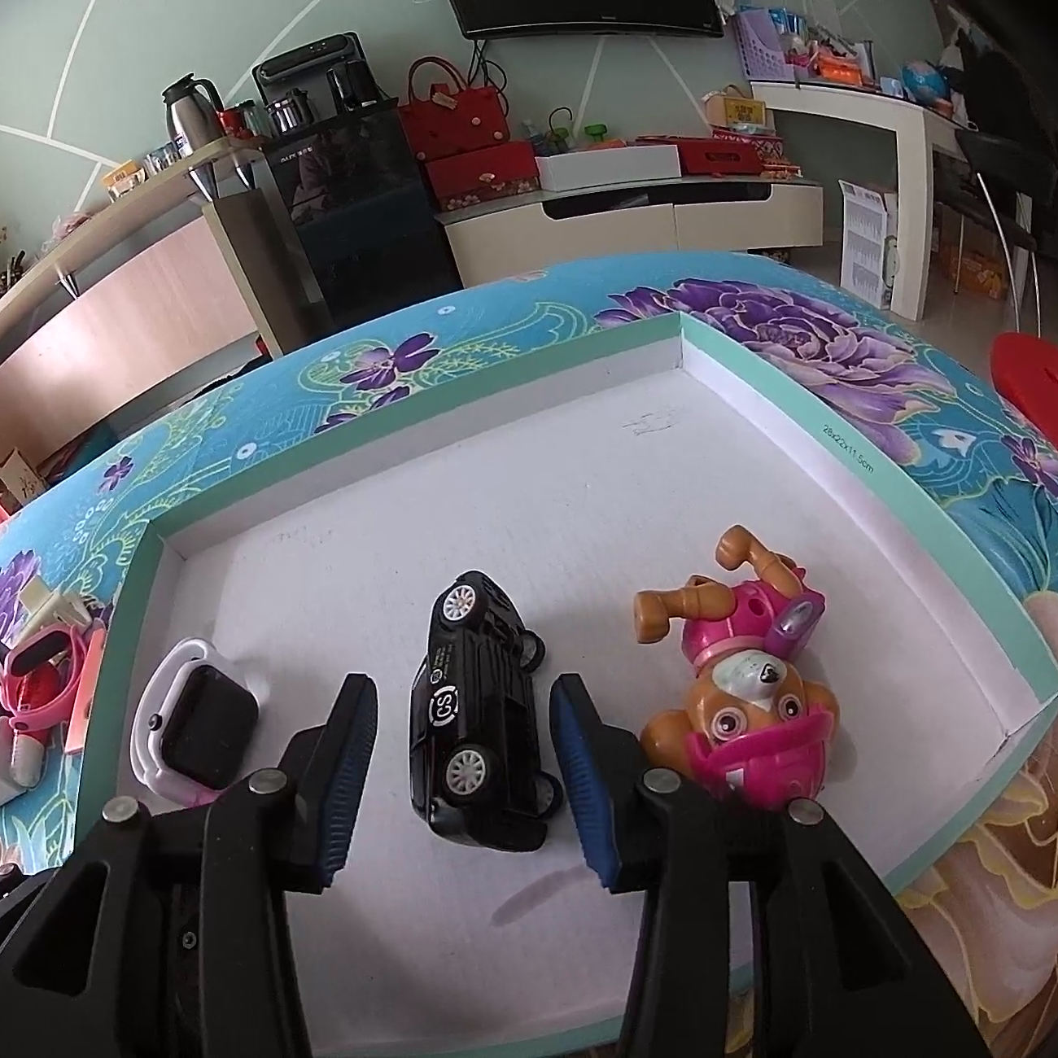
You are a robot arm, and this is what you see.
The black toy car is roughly 30 mm across.
